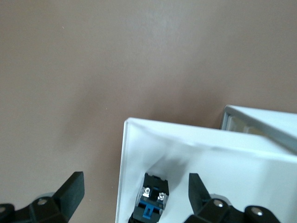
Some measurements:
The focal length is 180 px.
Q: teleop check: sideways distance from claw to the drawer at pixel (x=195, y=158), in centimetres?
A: right: 5.9
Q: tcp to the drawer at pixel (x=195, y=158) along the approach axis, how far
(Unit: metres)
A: 0.027
